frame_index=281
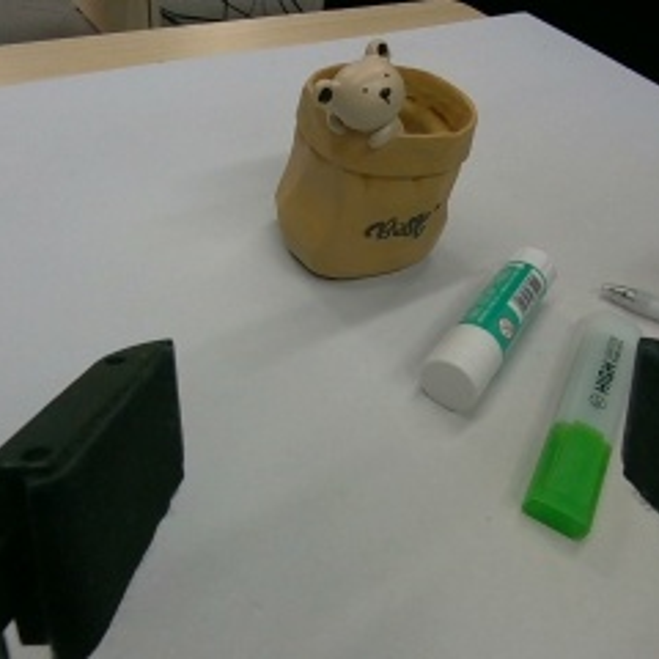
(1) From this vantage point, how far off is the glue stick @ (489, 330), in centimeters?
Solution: Close to 24.8cm.
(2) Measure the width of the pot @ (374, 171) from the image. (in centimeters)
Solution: The pot @ (374, 171): about 7.5cm.
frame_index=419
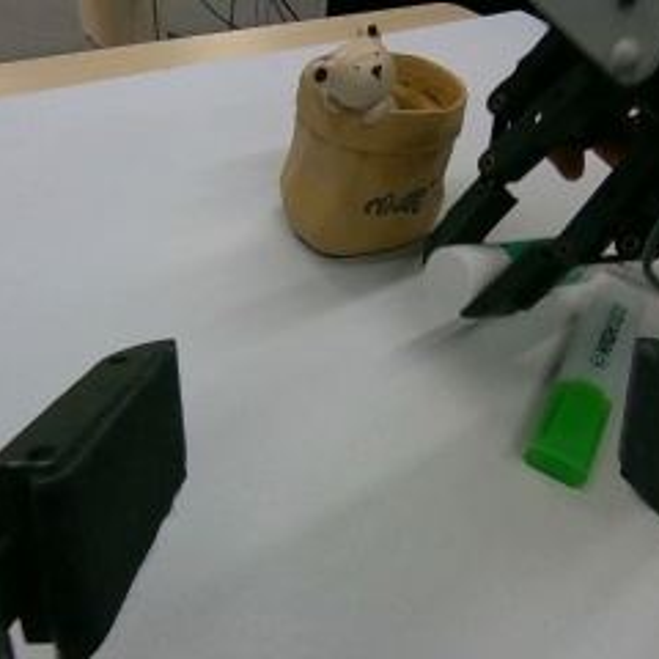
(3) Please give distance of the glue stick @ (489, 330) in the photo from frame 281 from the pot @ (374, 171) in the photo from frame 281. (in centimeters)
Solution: Estimated: 8.1cm.
